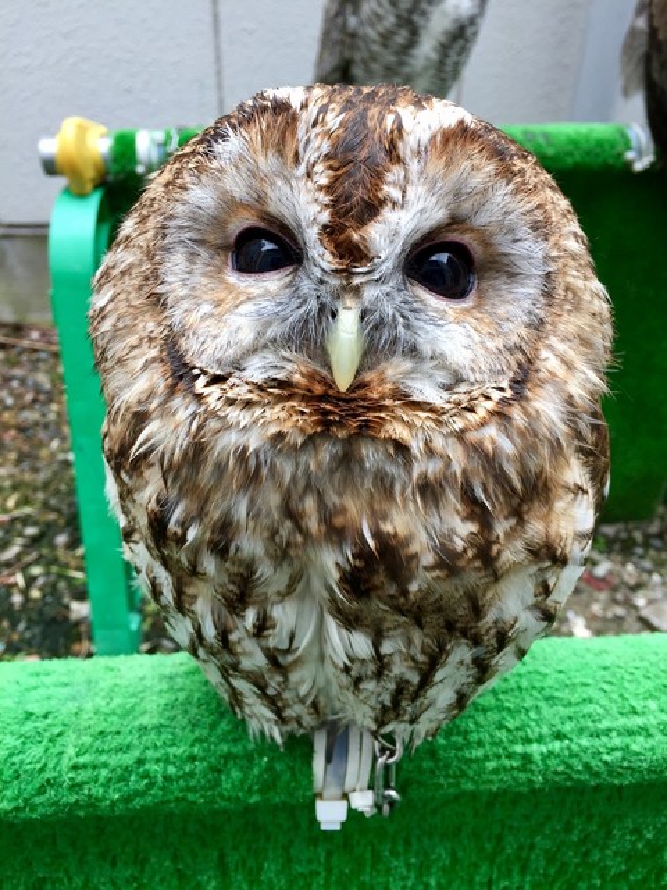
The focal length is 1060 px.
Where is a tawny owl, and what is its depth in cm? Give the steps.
Location: (353, 409)
Endpoints: (342, 86), (364, 804)
Apparent span = √((364 − 342)² + (804 − 86)²) = 718 px
Actual span ≈ 27.6 cm
Depth = focal length × actual span ÷ apparent span = 1060 × 27.6 ÷ 718 = 40.7 cm
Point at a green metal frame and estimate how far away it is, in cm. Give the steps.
Location: (86, 409)
Endpoints: (70, 192), (111, 651)
Apparent span = √((111 − 70)² + (651 − 192)²) = 461 px
Actual span ≈ 30.7 cm
Depth = focal length × actual span ÷ apparent span = 1060 × 30.7 ÷ 461 = 70.6 cm
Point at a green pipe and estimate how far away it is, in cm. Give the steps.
Location: (164, 143)
Endpoints: (39, 152), (648, 143)
Apparent span = √((648 − 39)² + (152 − 143)²) = 609 px
Actual span ≈ 38.4 cm
Depth = focal length × actual span ÷ apparent span = 1060 × 38.4 ÷ 609 = 66.8 cm
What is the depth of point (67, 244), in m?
0.65
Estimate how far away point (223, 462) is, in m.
0.41
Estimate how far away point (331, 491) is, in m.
0.40
